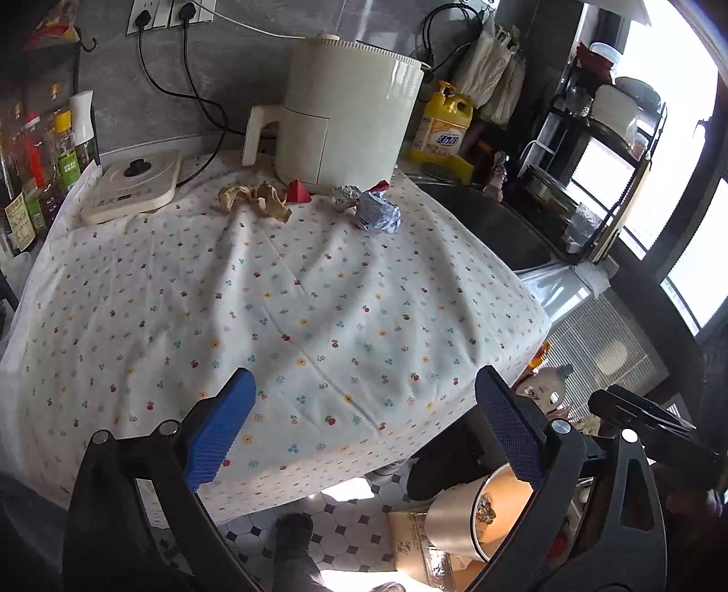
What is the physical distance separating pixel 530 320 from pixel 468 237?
0.545 feet

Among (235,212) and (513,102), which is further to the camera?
(513,102)

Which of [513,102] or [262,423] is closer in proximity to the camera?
[262,423]

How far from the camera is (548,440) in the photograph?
0.062 m

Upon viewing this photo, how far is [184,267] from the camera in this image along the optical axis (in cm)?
26.8

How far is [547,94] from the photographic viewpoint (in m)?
0.524

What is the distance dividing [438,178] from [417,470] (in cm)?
109.6

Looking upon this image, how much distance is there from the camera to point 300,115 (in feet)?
1.108

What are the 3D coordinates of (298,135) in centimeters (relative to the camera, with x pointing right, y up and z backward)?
(-9.6, 23.0, -35.9)

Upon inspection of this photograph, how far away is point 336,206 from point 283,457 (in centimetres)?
35.8

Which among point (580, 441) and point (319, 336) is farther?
point (319, 336)

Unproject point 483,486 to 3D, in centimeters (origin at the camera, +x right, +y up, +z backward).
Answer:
(21.9, -35.4, -38.4)

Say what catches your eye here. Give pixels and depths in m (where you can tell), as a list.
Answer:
- flat white appliance (132, 187)
- white air fryer (341, 114): 0.336 m
- red scrap (298, 190): 0.387 m
- foil ball (345, 197): 0.393 m
- flowered tablecloth (273, 310): 0.264 m
- cardboard box (410, 542)

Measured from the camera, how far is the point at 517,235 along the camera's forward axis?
64.3 cm

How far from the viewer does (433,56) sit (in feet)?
1.640

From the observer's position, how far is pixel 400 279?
1.115 ft

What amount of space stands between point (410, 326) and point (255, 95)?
0.541m

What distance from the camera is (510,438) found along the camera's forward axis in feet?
0.244
